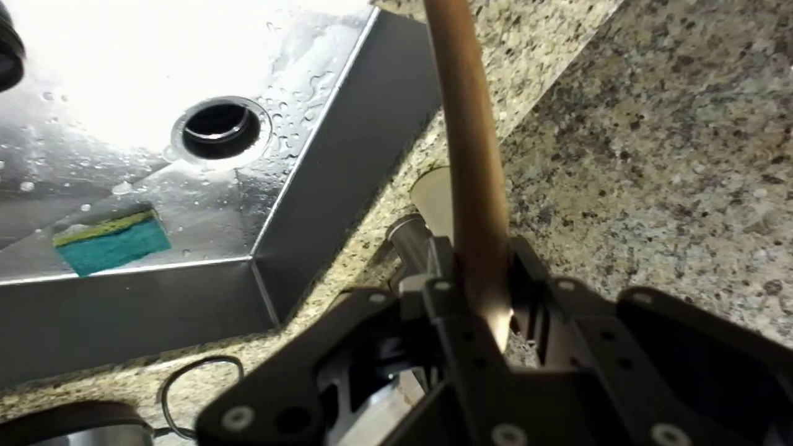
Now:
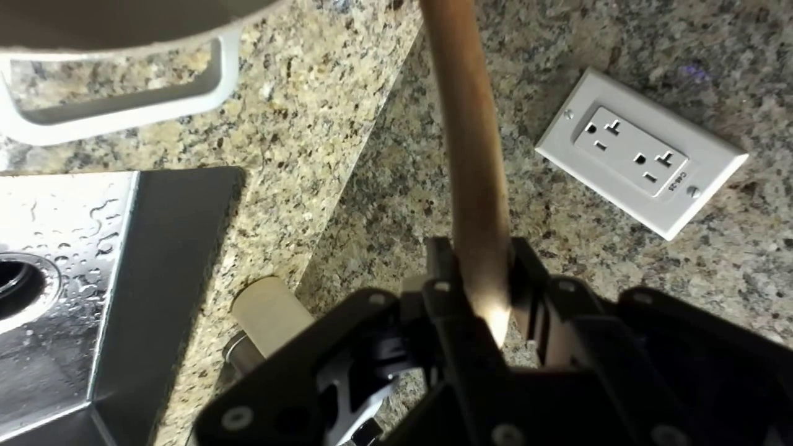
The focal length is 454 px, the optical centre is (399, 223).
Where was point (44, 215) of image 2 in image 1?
[279, 71]
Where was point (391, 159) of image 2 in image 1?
[605, 70]
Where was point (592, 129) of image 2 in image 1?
out of view
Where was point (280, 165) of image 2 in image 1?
[507, 52]
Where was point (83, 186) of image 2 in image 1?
[314, 52]
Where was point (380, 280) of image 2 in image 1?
[558, 189]
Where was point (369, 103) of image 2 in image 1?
[602, 7]
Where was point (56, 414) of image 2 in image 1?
[228, 257]
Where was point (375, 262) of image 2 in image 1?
[557, 172]
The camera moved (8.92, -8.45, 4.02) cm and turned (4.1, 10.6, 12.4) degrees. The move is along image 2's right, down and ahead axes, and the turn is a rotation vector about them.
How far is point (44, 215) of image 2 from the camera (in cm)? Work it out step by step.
Same point in image 1: (279, 71)
Lens distortion: small
With the camera's turn undone = (279, 71) rotated by (-4.1, -10.6, -12.4) degrees = (158, 136)
Disparity in x = 158 - 44 = 114 px
Pixels from centre = 158 - 399 = -241 px
Depth = (focal length · move right - pixels from centre · move ahead) / disparity = (454 · 8.92 - (-241) · 4.02) / 114 = (4049.68 - (-968.82)) / 114 = 5018.5 / 114 = 44.0 cm
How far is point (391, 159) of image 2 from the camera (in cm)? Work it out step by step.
Same point in image 1: (605, 70)
Lens distortion: small
With the camera's turn undone = (605, 70) rotated by (-4.1, -10.6, -12.4) degrees = (477, 84)
Disparity in x = 477 - 391 = 86 px
Pixels from centre = 477 - 399 = 78 px
Depth = (focal length · move right - pixels from centre · move ahead) / disparity = (454 · 8.92 - 78 · 4.02) / 86 = (4049.68 - 313.56) / 86 = 3736.12 / 86 = 43.4 cm
